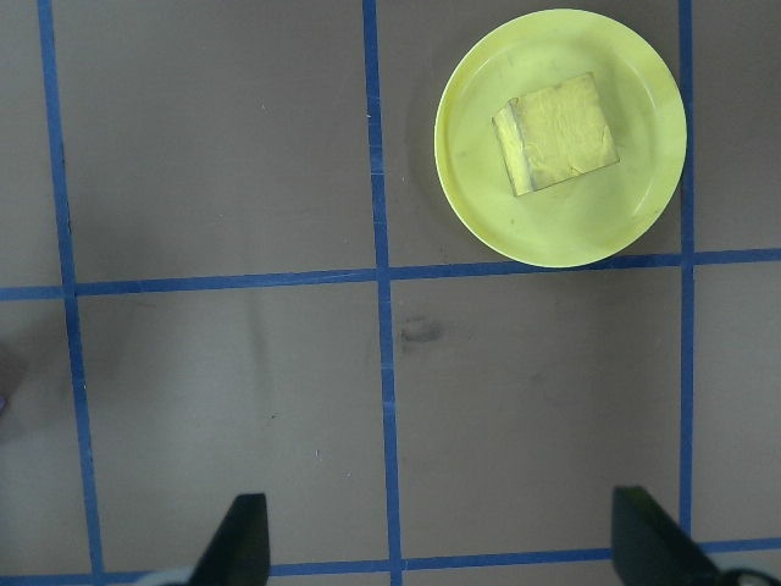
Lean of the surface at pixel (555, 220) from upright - 87°
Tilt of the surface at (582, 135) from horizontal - 3°
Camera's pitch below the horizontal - 84°
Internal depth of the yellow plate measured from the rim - 1.4 cm
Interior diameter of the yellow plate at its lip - 17.5 cm
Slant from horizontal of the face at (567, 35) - 30°
